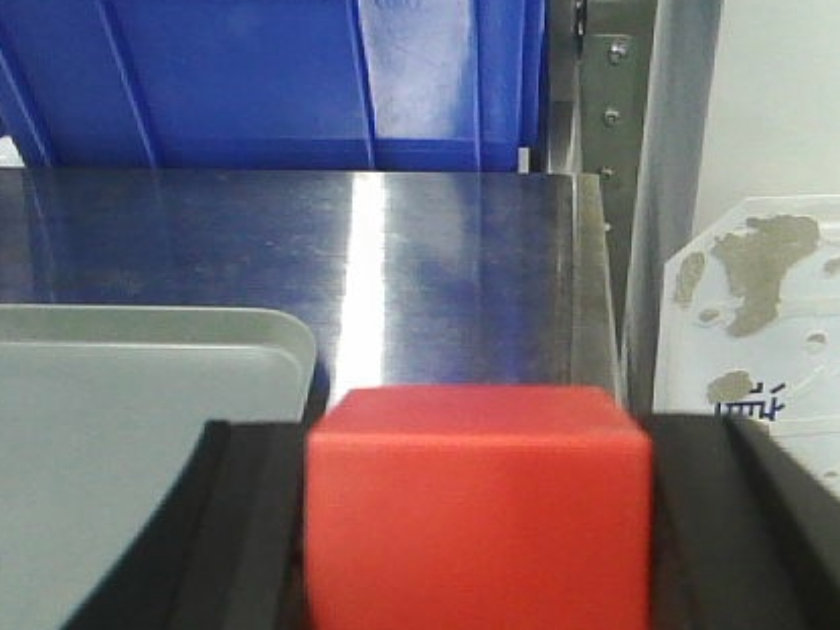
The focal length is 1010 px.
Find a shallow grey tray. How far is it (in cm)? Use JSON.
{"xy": [9, 440], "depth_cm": 42.3}
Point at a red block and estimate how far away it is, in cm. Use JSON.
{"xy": [480, 511], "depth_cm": 9.2}
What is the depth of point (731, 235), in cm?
86.1
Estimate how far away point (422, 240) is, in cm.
53.5
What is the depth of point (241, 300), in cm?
49.8
